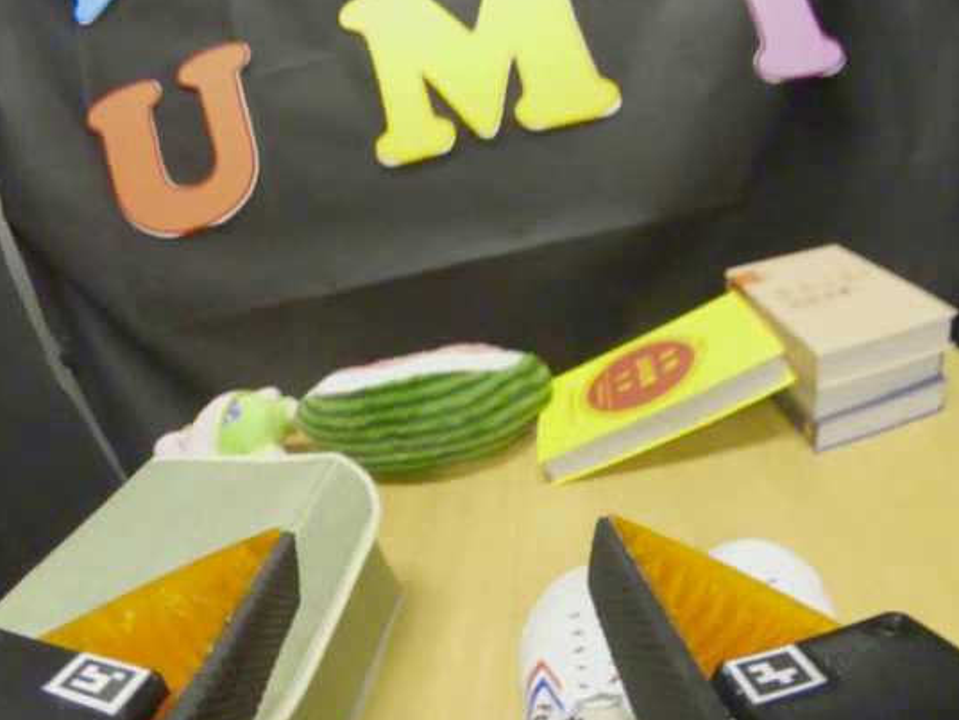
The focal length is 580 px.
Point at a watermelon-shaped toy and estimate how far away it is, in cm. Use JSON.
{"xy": [426, 405], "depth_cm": 59.6}
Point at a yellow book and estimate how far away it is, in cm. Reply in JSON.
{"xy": [655, 380], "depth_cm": 57.0}
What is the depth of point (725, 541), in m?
0.407
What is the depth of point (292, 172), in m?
0.828
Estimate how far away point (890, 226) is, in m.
0.742
